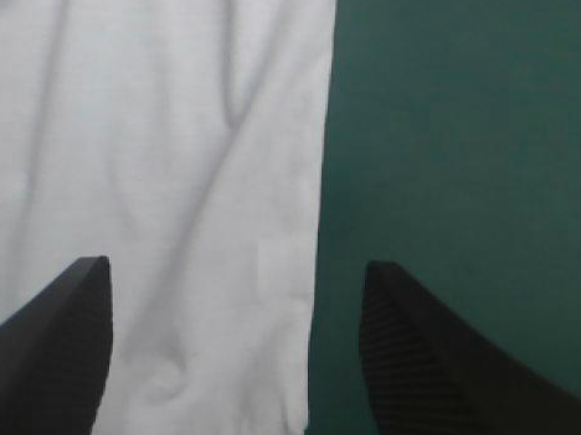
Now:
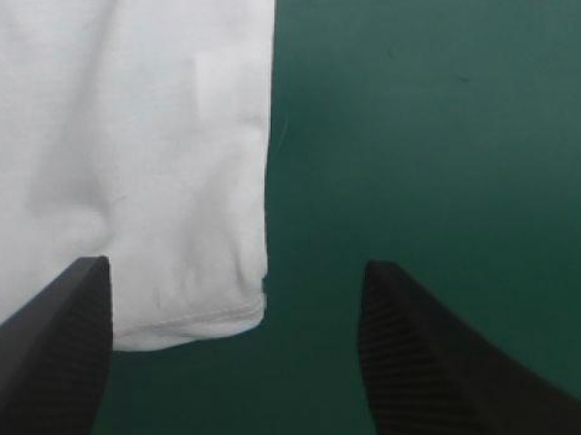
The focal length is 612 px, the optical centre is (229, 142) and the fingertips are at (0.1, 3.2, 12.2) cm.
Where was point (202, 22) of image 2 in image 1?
[265, 219]
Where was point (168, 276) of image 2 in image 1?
[227, 423]
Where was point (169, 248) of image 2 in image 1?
[229, 398]
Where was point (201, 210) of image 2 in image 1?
[257, 367]
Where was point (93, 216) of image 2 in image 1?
[172, 367]
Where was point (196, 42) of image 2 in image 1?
[259, 233]
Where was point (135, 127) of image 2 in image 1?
[211, 297]
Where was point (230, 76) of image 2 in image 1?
[283, 260]
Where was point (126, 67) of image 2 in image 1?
[206, 251]
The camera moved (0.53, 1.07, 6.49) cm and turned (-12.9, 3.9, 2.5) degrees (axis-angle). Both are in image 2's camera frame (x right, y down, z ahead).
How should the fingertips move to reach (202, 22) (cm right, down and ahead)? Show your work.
In image 1: (265, 219)
Lens distortion: small
With the camera's turn undone = (265, 219) rotated by (12.9, -3.9, -2.5) degrees = (223, 80)
Disparity in y = 80 - 22 = 58 px
Pixels from centre = 80 - 142 = -62 px
Depth = (focal length * move down - pixels from centre * move ahead) / disparity = (612 * 1.07 - (-62) * 6.49) / 58 = (654.84 - (-402.38)) / 58 = 1057.22 / 58 = 18.2 cm
Right of the camera = (x - centre x) * depth / focal length = (202 - 229) * 18.2 / 612 = -0.8 cm
Down from the camera = (y - centre y) * depth / focal length = (22 - 142) * 18.2 / 612 = -3.6 cm
From the fingertips = (right, down, depth) - fingertips = (-0.8, -3.6, 18.2) - (0.1, 3.2, 12.2) = (-0.9, -6.8, 6.0) cm
Between the fingers? no
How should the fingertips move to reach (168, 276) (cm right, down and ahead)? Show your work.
In image 1: (227, 423)
Lens distortion: small
With the camera's turn undone = (227, 423) rotated by (12.9, -3.9, -2.5) degrees = (195, 270)
Disparity in x = 195 - 168 = 27 px
Pixels from centre = 195 - 229 = -34 px
Depth = (focal length * move right - pixels from centre * move ahead) / disparity = (612 * 0.53 - (-34) * 6.49) / 27 = (324.36 - (-220.66)) / 27 = 545.02 / 27 = 20.2 cm
Right of the camera = (x - centre x) * depth / focal length = (168 - 229) * 20.2 / 612 = -2.0 cm
Down from the camera = (y - centre y) * depth / focal length = (276 - 142) * 20.2 / 612 = 4.4 cm
From the fingertips = (right, down, depth) - fingertips = (-2.0, 4.4, 20.2) - (0.1, 3.2, 12.2) = (-2.1, 1.2, 8.0) cm
Between the fingers? no
